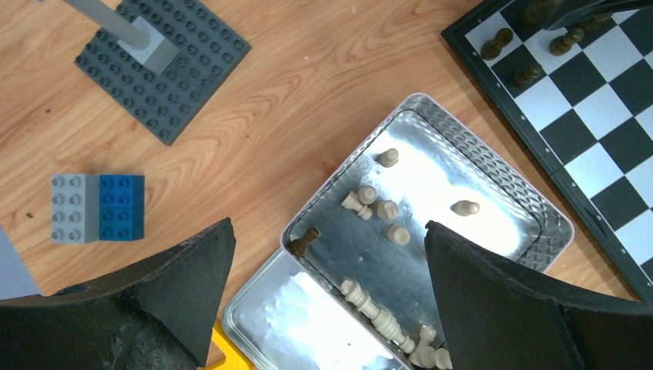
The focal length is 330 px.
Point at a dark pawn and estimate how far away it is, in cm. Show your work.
Position in the image: (490, 50)
Endpoints: (483, 58), (510, 30)
Apparent size = sqrt((510 - 483)**2 + (58 - 30)**2) = 39 px
Physical size ~ 3.1 cm
Distance from the camera = focal length * physical size / apparent size = 330 * 3.1 / 39 = 26.2 cm
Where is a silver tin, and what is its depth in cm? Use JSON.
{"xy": [450, 169], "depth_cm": 30.8}
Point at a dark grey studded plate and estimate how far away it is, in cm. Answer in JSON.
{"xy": [164, 99], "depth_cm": 32.3}
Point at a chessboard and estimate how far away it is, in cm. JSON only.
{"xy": [579, 113], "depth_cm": 28.6}
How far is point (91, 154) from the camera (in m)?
0.34
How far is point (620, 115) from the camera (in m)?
0.28
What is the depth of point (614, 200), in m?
0.28
